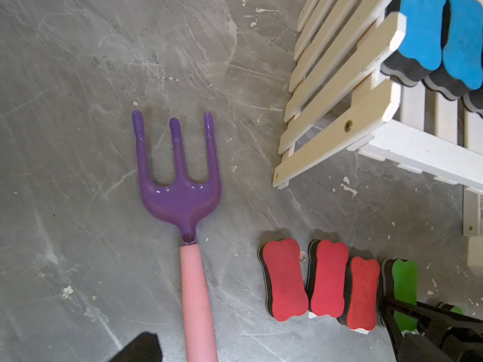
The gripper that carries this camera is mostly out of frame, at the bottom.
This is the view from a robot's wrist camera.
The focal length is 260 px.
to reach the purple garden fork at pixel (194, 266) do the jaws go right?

No

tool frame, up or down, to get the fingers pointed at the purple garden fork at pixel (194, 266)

Down

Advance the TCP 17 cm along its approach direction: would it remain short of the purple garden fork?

No

